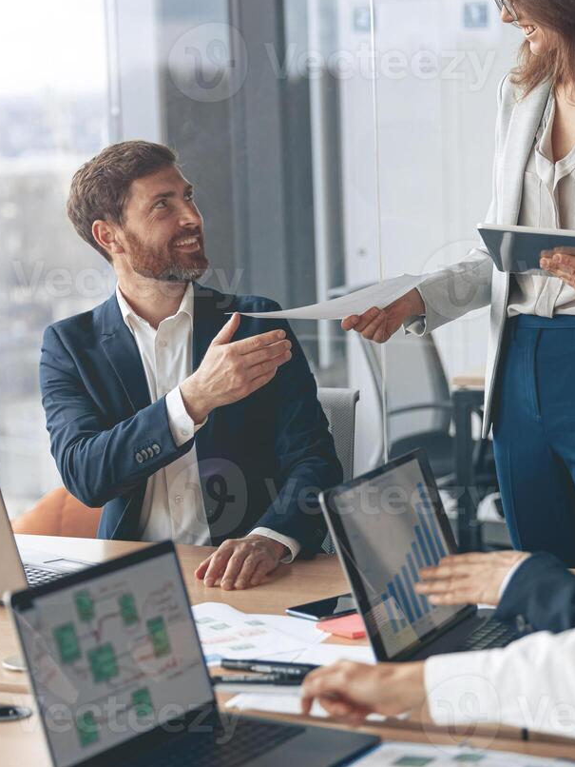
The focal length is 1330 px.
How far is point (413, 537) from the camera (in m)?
1.697
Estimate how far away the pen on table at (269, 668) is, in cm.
164.1
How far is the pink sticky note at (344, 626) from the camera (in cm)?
181.6
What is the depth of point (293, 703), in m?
1.569
